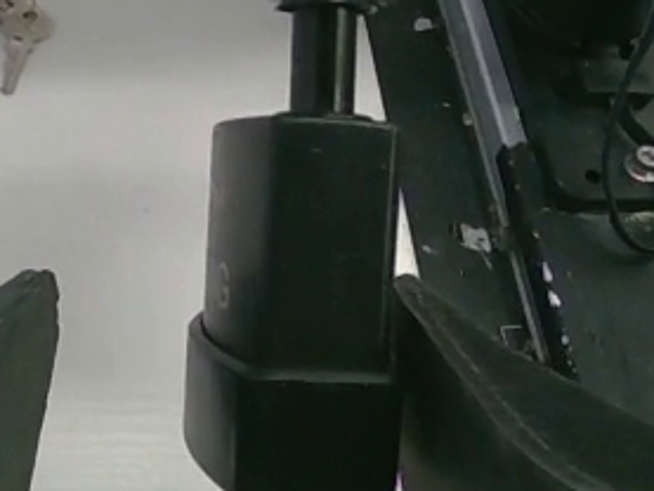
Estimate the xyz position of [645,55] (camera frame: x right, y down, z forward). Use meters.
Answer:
(0.130, -0.078, 0.385)

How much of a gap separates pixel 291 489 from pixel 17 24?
0.952 feet

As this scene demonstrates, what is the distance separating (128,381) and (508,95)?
191mm

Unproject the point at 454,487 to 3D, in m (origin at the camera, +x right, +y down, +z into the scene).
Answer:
(0.014, 0.027, 0.106)

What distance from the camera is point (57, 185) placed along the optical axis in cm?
31.7

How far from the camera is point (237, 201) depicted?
4.58 inches

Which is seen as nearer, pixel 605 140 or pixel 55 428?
pixel 55 428

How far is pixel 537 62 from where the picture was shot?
1.224ft

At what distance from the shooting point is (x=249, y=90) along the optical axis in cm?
35.5

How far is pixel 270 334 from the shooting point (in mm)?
111

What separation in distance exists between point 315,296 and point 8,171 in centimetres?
23.6

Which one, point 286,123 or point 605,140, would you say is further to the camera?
point 605,140

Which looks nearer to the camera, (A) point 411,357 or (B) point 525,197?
(A) point 411,357

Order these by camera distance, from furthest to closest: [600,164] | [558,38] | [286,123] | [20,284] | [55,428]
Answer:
[558,38] > [600,164] > [55,428] > [20,284] > [286,123]

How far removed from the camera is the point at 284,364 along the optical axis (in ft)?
0.364

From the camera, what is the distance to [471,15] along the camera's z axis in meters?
0.396

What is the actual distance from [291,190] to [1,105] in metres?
0.254

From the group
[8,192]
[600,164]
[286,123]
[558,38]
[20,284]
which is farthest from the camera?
[558,38]

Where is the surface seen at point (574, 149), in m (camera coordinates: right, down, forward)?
(0.092, -0.036, 0.353)

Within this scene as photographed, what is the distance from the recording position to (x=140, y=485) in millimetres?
268

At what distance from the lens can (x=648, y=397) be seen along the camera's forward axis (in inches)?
12.31

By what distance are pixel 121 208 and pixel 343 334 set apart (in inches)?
8.61

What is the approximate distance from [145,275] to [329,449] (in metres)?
0.204
